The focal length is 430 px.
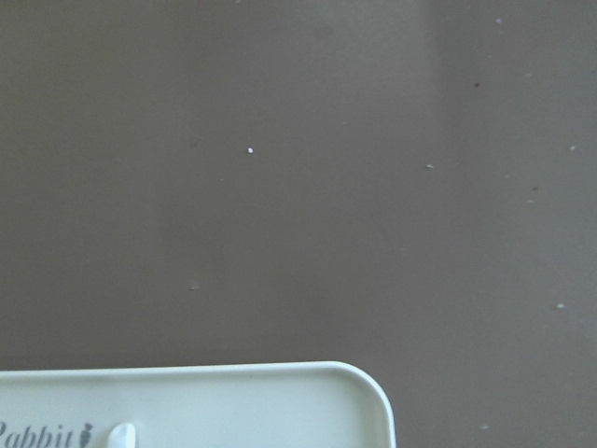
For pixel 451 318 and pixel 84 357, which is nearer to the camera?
pixel 451 318

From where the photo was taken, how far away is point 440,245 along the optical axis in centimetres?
26.7

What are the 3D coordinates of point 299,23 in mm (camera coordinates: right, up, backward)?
(0, 131, -285)

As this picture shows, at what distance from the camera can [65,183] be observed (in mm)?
294

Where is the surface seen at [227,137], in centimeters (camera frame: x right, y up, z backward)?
(-4.8, 5.6, -28.5)

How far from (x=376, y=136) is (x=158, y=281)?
0.558 ft

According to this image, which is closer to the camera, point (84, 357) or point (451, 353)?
point (451, 353)

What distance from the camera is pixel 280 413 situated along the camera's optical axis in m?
0.267

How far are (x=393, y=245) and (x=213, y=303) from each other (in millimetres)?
121

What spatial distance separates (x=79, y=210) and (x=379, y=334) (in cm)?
21.4

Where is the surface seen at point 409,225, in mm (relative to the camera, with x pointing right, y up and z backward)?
(68, -2, -269)

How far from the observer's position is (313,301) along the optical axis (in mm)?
272

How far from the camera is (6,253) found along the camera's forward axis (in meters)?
0.295

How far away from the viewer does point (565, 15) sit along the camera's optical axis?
268 mm

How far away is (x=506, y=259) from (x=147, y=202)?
9.09 inches

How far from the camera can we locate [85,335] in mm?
286

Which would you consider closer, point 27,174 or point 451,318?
point 451,318

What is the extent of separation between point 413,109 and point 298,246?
0.114 meters

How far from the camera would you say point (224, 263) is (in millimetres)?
280

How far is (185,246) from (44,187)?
4.28 inches

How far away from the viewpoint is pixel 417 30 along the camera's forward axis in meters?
0.277
